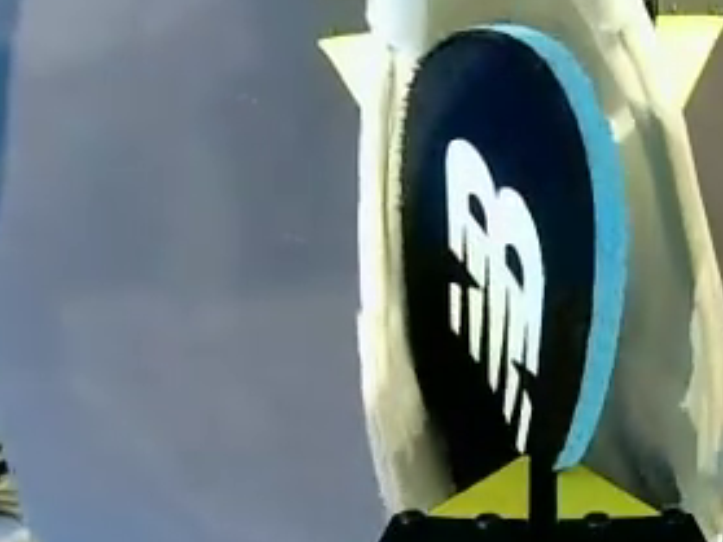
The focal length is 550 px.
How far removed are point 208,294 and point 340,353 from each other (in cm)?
6.8

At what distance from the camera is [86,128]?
10.45 inches

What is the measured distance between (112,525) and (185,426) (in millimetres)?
119

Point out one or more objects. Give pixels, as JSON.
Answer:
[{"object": "black insole", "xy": [506, 258]}]

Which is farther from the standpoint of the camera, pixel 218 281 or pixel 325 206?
pixel 218 281

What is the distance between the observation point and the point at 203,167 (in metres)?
0.235

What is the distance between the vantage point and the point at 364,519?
0.225 metres

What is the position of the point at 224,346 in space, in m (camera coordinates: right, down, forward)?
(-0.063, 0.033, 0.240)

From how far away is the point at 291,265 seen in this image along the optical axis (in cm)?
22.2

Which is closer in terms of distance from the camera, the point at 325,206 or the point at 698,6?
the point at 698,6

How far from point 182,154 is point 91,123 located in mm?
75

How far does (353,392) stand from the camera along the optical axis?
21.8cm

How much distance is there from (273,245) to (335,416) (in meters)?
0.074

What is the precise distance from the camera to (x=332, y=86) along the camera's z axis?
0.684 ft

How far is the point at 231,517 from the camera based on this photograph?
0.833ft

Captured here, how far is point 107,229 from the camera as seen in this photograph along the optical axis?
0.863 ft

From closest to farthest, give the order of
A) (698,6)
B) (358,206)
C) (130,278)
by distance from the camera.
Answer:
(698,6), (358,206), (130,278)

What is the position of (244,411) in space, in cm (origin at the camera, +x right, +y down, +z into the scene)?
(-5.6, 6.2, 24.0)
